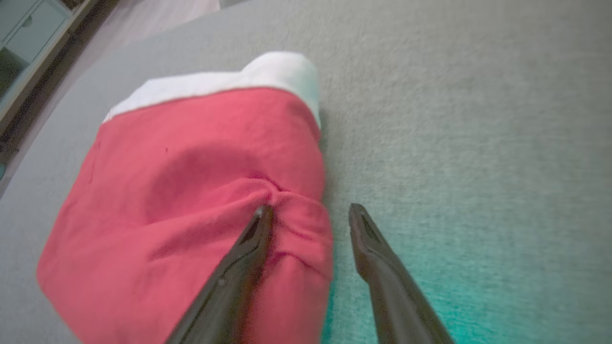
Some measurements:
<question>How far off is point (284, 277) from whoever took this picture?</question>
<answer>Around 9 cm.</answer>
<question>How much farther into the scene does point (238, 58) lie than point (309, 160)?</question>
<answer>Around 14 cm.</answer>
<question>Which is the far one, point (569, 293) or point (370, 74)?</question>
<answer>Point (370, 74).</answer>
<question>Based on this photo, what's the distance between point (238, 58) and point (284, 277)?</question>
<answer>Around 24 cm.</answer>
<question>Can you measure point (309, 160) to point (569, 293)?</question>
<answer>Around 12 cm.</answer>
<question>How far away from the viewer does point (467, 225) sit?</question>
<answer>Around 11 cm.</answer>
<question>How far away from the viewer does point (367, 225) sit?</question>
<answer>Around 10 cm.</answer>
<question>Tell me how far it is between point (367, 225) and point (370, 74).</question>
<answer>Around 13 cm.</answer>
